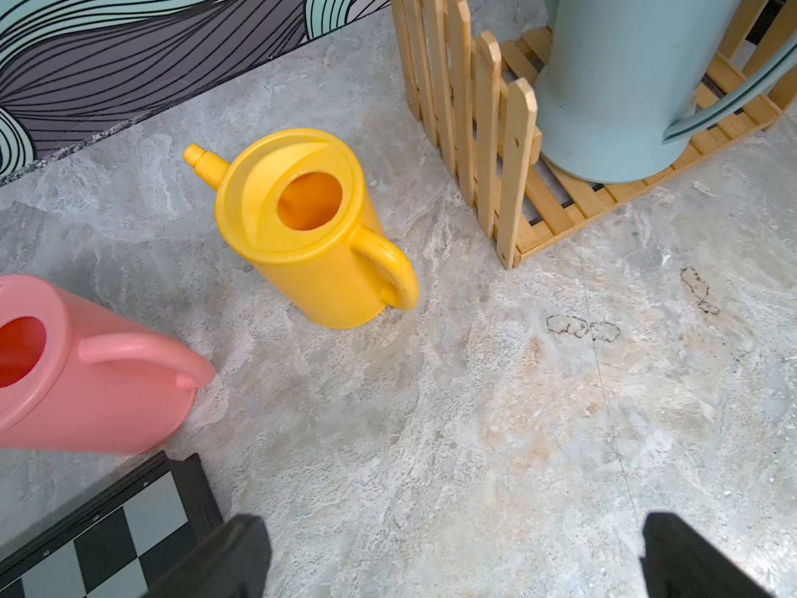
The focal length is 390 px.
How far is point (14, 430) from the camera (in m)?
0.21
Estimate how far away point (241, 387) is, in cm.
32.5
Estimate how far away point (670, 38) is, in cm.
24.2
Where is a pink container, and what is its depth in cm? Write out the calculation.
Position in the image: (39, 366)
Edge pixels: (54, 451), (61, 288)
Apparent size = sqrt((61 - 54)**2 + (451 - 288)**2) = 163 px
Real size ~ 9.6 cm
Distance from the camera = focal length * real size / apparent size = 390 * 9.6 / 163 = 23.0 cm
